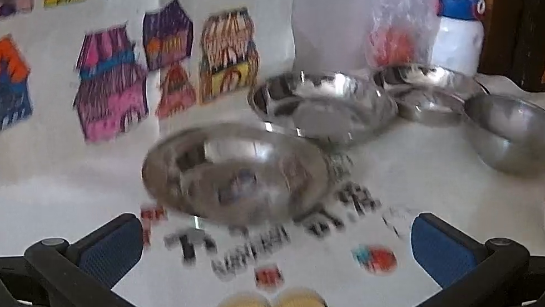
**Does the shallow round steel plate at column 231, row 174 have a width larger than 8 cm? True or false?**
True

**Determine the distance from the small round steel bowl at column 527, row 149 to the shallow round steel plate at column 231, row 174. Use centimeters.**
29 cm

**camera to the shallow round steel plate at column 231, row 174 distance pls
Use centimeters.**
37 cm

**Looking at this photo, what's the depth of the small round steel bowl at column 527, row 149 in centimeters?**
35 cm

